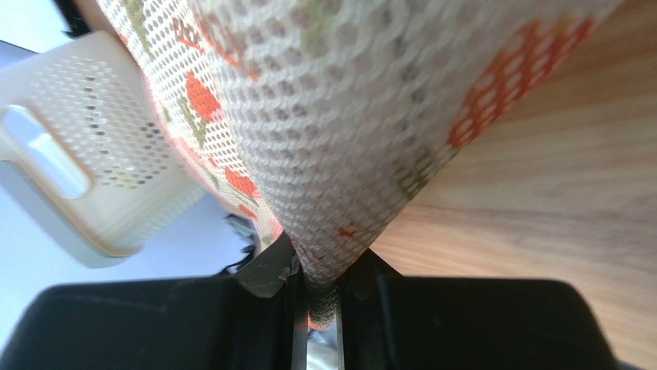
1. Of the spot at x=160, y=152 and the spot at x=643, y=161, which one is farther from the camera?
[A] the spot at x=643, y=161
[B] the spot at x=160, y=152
B
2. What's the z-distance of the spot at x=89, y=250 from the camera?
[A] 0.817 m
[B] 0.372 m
B
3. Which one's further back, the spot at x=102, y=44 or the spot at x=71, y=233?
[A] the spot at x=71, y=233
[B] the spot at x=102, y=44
B
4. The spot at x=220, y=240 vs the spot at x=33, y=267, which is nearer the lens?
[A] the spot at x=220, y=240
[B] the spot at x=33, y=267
B
